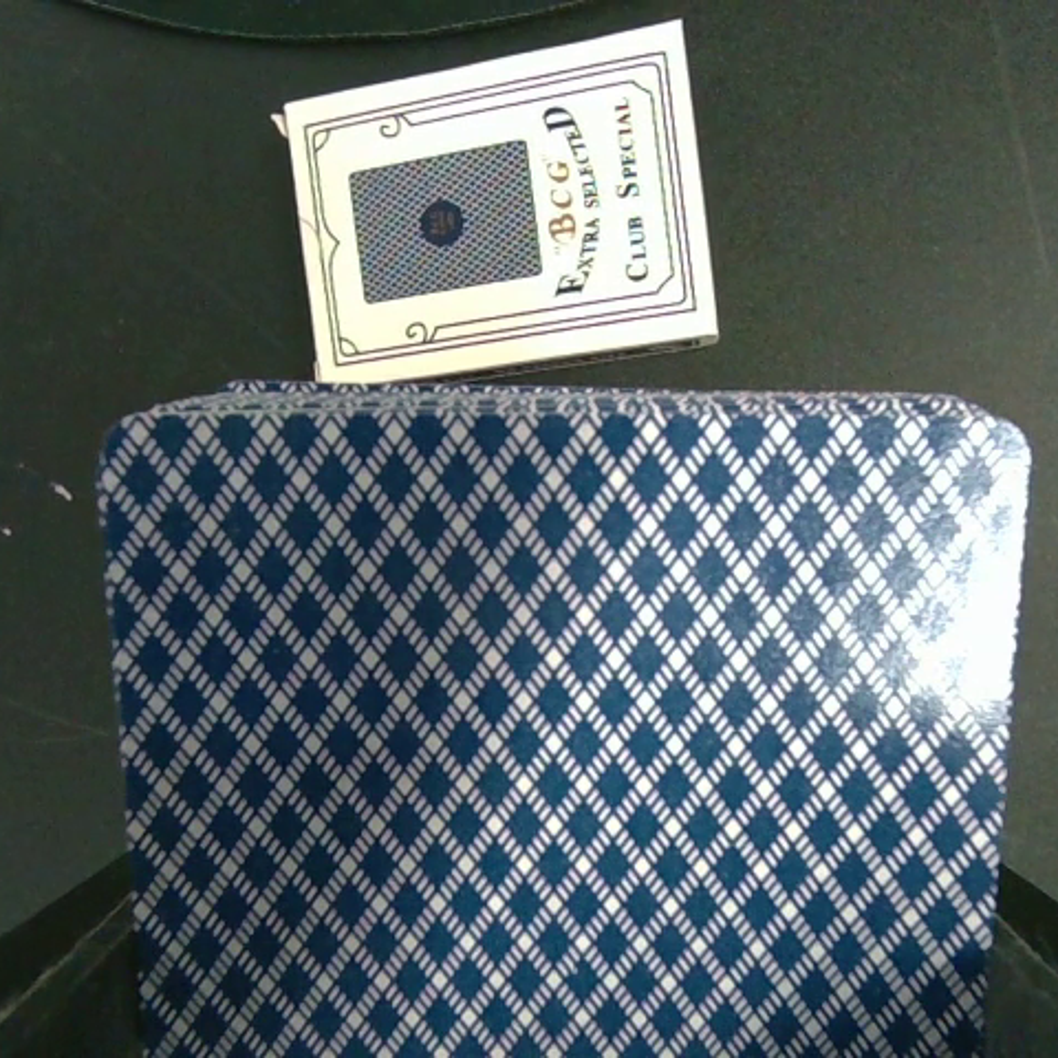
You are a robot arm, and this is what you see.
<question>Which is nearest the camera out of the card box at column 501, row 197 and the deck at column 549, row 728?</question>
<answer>The deck</answer>
